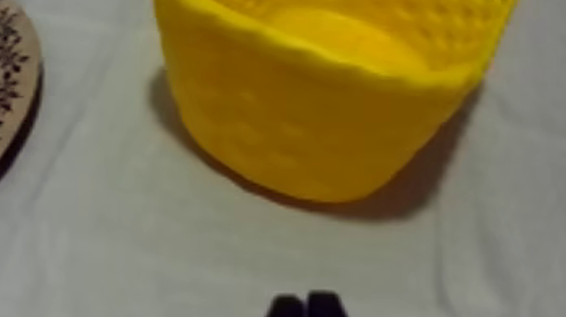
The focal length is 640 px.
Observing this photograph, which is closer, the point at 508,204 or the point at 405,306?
the point at 405,306

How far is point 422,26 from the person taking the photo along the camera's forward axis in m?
0.445

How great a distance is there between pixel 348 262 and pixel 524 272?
0.333 feet

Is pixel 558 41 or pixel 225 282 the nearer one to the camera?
pixel 225 282

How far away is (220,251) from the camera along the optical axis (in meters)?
0.312

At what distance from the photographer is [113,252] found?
30.0cm

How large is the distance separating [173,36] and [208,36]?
0.027 metres

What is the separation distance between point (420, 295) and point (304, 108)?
0.368 ft

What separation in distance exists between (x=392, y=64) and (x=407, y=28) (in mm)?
32

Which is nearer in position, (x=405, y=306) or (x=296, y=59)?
(x=296, y=59)

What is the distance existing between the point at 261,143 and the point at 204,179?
4.8 cm

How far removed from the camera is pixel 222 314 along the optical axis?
28.6 cm

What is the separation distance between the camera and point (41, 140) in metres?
0.343

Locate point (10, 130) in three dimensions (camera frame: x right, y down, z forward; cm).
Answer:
(-15.0, -1.5, 32.5)

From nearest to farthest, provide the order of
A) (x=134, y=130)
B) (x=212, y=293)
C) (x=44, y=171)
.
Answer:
(x=212, y=293) < (x=44, y=171) < (x=134, y=130)

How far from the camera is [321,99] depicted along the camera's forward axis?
11.00 inches

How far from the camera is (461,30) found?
41.8 centimetres

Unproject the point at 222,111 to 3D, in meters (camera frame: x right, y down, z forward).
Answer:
(-0.030, -0.023, 0.312)

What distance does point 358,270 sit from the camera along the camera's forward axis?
0.316 metres

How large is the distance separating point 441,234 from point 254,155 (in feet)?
0.369

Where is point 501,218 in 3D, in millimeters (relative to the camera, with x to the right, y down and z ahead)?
(129, 35, 357)

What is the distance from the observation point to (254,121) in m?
0.304

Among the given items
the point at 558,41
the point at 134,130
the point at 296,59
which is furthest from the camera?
the point at 558,41
